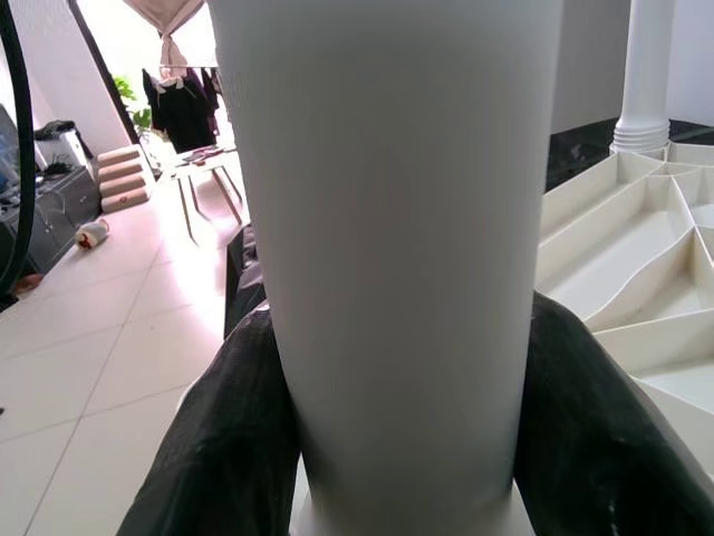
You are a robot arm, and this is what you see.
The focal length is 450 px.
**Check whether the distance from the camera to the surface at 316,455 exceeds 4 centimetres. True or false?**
true

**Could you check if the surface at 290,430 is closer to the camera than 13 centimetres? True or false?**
true

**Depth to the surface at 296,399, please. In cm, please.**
6.4 centimetres

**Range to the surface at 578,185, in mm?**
439 millimetres

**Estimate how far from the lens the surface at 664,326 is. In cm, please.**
25.1 centimetres

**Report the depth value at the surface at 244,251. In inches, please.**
20.7 inches

